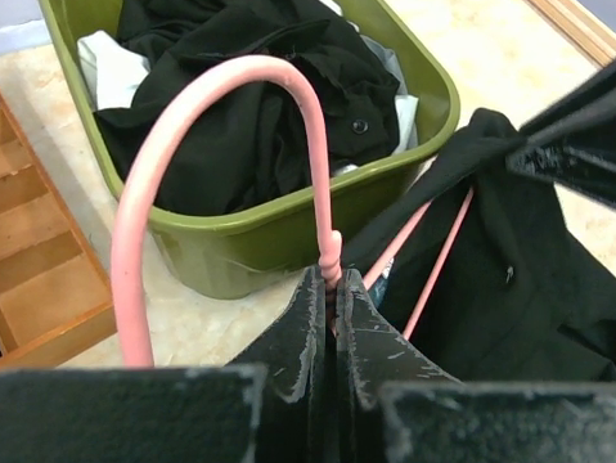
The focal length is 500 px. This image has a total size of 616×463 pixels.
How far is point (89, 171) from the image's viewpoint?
1.767ft

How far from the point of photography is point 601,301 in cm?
45.3

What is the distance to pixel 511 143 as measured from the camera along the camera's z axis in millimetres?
258

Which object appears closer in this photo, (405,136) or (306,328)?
(306,328)

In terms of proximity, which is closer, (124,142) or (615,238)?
(124,142)

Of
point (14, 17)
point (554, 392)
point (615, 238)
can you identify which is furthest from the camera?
point (14, 17)

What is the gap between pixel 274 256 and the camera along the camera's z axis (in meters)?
0.400

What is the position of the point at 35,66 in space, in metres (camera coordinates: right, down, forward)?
(-0.330, -0.201, 0.615)

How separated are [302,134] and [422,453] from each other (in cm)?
34.2

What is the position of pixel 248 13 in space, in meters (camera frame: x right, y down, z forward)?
(-0.049, -0.183, 0.418)

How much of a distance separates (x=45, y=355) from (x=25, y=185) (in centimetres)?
17.7

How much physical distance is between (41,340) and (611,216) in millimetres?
581

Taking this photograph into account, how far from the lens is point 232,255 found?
1.207 ft

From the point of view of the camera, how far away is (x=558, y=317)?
440 millimetres

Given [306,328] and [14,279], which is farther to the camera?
[14,279]

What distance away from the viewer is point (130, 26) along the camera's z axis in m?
0.477

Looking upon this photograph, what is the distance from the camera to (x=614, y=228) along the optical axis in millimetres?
545

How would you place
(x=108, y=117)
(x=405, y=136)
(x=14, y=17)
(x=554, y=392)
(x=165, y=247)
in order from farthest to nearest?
(x=14, y=17), (x=405, y=136), (x=165, y=247), (x=108, y=117), (x=554, y=392)

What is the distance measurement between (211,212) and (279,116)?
0.275 ft

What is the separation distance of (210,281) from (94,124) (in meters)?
0.149

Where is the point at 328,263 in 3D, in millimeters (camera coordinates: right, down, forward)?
(6, 8, 135)

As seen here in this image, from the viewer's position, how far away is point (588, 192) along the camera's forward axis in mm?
240

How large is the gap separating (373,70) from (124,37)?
23.9 centimetres
